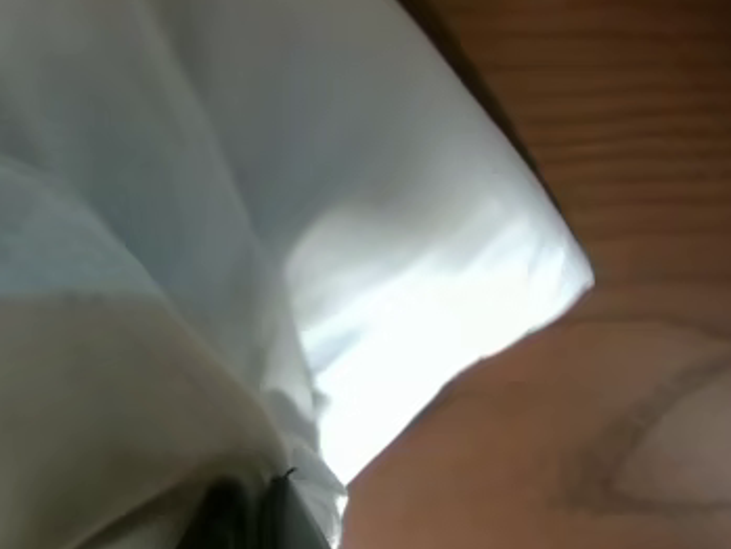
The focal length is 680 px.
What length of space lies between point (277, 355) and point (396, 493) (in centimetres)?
5.5

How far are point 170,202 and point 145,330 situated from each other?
0.024 m

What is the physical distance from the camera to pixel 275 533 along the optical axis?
75 millimetres

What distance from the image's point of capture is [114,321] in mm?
120

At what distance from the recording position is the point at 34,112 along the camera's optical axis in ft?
0.364

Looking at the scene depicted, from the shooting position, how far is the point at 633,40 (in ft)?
0.506

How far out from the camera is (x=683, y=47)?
0.159m

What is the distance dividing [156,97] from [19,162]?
0.088ft

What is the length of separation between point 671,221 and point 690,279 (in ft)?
0.057

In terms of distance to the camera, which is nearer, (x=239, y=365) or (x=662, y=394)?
(x=239, y=365)

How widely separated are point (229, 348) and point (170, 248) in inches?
0.87

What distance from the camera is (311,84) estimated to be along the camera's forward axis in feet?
0.415

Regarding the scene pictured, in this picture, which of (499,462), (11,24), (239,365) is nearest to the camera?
(11,24)

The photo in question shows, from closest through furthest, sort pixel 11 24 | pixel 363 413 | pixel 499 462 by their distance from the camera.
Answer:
pixel 11 24 < pixel 363 413 < pixel 499 462

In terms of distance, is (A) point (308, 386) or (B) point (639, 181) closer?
(A) point (308, 386)

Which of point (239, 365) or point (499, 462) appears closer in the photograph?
point (239, 365)

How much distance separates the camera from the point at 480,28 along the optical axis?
0.140 metres

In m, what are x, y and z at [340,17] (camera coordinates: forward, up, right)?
(0.125, 0.047, -0.005)

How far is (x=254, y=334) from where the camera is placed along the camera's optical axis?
130 millimetres

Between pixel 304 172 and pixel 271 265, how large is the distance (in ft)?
0.062

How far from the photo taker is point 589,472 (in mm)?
186

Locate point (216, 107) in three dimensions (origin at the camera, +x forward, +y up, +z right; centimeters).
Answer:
(12.3, 3.1, -2.7)

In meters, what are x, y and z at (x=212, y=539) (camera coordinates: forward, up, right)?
(0.072, -0.029, -0.017)
